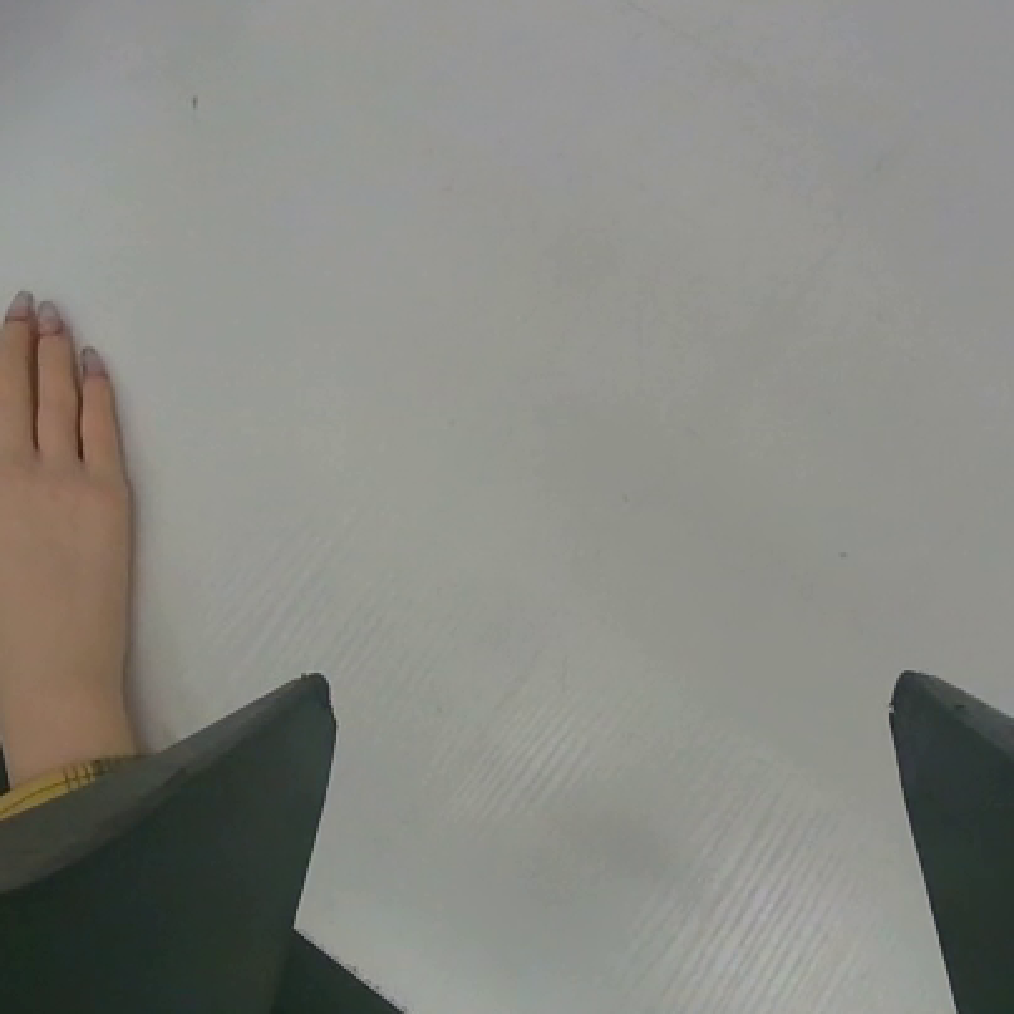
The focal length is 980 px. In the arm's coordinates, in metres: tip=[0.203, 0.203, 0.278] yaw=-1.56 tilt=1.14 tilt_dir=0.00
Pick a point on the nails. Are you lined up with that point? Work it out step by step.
Nails: at (21, 309)
Where the gripper would land, going straight down: (605, 781)
Error right in the picture ≈ -0.264 m
Error up in the picture ≈ 0.208 m
Picture right, in the arm's axes = (cos(yaw), sin(yaw)) = (cos(-1.56), sin(-1.56)) = (0.011, -1.000)
Picture up, in the arm's axes = (-sin(yaw), cos(yaw)) = (1.000, 0.011)
Move = error right × picture right + error up × picture up = -0.264 × (0.011, -1.000) + 0.208 × (1.000, 0.011) = (0.205, 0.266) m
New position = tip + move = (0.203, 0.203) + (0.205, 0.266) = (0.408, 0.469) m
Length of the move = √(0.205² + 0.266²) = 0.336 m
Lined up (within 0.02 m)? 0.336 ≥ 0.02, so no
